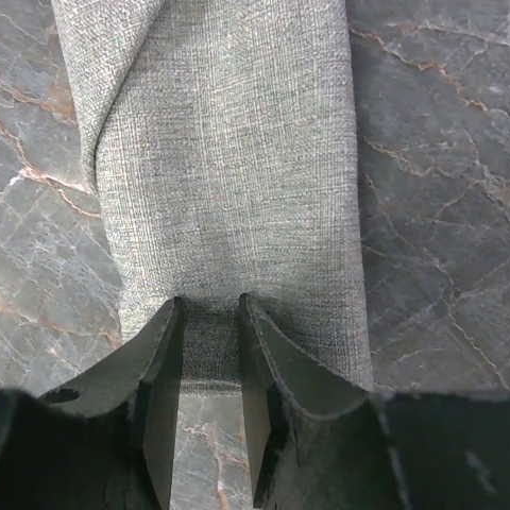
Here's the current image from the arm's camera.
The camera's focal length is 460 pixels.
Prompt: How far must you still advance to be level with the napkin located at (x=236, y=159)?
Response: 3.4 centimetres

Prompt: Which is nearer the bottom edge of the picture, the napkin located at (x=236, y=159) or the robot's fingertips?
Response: the robot's fingertips

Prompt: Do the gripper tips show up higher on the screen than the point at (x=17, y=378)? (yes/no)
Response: yes

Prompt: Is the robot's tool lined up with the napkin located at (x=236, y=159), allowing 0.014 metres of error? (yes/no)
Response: no

